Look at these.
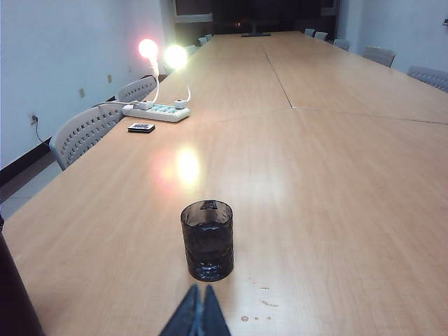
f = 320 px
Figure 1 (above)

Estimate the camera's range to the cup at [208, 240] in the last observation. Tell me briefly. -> 0.445 m from the camera.
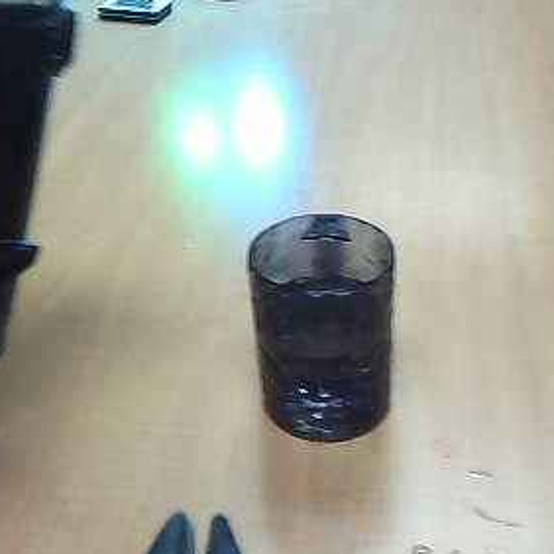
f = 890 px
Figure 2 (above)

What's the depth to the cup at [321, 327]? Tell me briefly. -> Approximately 0.441 m.
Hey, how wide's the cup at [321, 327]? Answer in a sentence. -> It measures about 0.072 m.
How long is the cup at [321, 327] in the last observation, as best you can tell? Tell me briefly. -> About 0.122 m.
